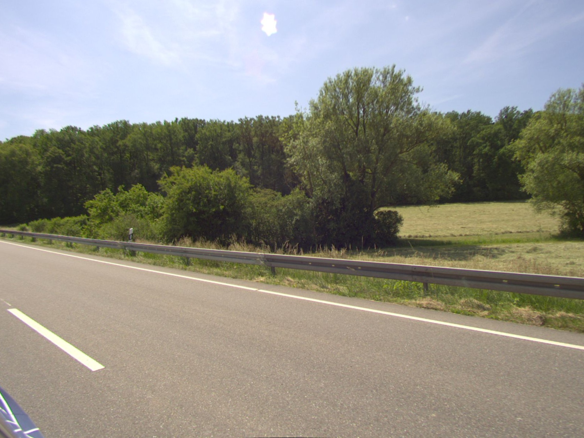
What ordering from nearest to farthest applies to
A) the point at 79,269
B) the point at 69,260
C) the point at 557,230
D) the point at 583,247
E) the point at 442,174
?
the point at 79,269 → the point at 69,260 → the point at 583,247 → the point at 442,174 → the point at 557,230

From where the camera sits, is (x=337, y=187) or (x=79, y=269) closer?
(x=79, y=269)

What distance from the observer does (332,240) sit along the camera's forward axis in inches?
1152

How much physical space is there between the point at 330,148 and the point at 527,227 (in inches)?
1061

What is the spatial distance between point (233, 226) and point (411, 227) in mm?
29480

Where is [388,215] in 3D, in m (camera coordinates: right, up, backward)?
(8.02, 0.25, -30.32)

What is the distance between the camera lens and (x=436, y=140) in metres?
26.2

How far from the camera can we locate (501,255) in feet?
70.0

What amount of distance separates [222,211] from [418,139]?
15.2 m

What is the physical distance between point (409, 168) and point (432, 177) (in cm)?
277

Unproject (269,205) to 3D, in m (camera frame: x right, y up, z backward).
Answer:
(-1.66, 1.00, -27.21)

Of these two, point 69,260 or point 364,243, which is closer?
point 69,260

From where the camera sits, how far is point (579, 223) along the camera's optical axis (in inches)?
1199

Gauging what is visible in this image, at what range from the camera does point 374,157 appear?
1043 inches

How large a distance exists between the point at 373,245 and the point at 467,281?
24004mm

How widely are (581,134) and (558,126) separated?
5.78 ft

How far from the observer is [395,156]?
27.9 m

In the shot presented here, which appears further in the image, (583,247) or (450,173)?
(450,173)

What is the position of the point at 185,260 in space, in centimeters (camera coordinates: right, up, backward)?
(-350, -132, -1201)

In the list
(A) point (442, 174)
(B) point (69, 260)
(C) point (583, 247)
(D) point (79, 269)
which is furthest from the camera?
(A) point (442, 174)

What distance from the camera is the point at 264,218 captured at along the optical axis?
2869cm

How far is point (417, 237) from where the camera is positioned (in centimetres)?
3415

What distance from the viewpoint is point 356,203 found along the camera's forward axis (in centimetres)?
2826
